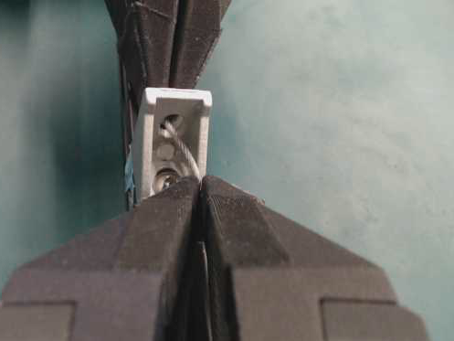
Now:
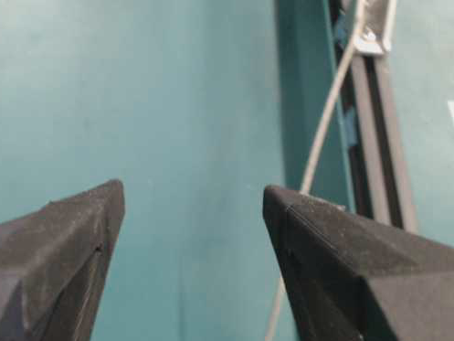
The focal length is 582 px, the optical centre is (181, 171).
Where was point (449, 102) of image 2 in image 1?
hidden
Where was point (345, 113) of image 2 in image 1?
hidden
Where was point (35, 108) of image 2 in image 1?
out of view
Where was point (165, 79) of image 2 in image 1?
out of view
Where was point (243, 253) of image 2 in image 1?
out of view
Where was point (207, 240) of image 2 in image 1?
out of view
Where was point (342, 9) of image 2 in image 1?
[131, 136]
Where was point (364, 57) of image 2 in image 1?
hidden
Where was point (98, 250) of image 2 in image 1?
on the gripper
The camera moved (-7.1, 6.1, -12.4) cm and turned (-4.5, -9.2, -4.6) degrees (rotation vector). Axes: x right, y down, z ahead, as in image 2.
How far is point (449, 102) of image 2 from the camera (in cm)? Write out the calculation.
In image 1: hidden, so can't triangulate
Depth by eye ~ 33.1 cm
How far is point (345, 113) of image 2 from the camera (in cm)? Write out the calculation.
In image 1: hidden, so can't triangulate
Depth by eye ~ 28.8 cm
